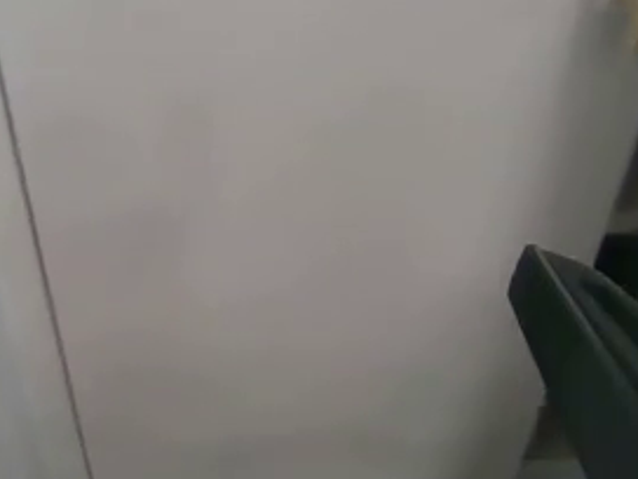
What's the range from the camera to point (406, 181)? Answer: 50.8 centimetres
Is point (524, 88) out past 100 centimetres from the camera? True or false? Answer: False
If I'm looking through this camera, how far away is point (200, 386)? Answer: 57.9 centimetres
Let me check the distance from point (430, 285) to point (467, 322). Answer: 5.4 centimetres
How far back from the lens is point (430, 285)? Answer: 56.6 centimetres
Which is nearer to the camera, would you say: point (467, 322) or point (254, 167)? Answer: Point (254, 167)
